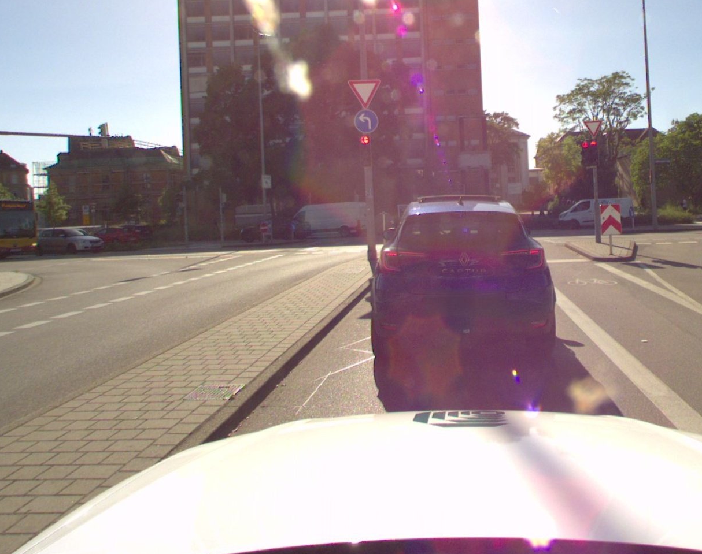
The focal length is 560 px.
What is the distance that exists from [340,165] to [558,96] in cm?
2968

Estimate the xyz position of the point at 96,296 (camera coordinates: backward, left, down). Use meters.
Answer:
(-12.50, 4.93, 0.28)

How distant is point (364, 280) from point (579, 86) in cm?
6075

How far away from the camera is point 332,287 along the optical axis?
32.1ft

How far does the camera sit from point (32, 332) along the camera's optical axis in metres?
8.70

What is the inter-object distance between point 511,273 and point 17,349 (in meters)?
5.97

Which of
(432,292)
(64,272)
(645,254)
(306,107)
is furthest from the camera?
(306,107)

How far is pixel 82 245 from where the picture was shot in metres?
33.5

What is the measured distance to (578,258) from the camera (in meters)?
13.5

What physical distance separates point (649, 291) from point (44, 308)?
1036cm

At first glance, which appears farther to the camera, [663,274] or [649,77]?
[649,77]

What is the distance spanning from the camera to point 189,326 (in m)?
7.97

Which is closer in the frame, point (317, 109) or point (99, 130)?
point (99, 130)

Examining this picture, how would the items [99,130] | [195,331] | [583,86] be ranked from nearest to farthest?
[195,331], [99,130], [583,86]

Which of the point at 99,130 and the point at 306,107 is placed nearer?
the point at 99,130

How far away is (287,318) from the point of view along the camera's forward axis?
7350 millimetres

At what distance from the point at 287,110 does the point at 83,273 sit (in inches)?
1362

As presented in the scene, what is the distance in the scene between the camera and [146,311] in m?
9.52

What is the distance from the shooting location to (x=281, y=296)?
9.04 m

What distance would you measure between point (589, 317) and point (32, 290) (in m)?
13.1

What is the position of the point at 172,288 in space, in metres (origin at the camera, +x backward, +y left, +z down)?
(-12.59, 3.55, 0.16)

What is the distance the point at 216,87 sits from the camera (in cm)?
5274

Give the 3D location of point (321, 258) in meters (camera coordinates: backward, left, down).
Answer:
(-17.44, 0.76, -0.60)
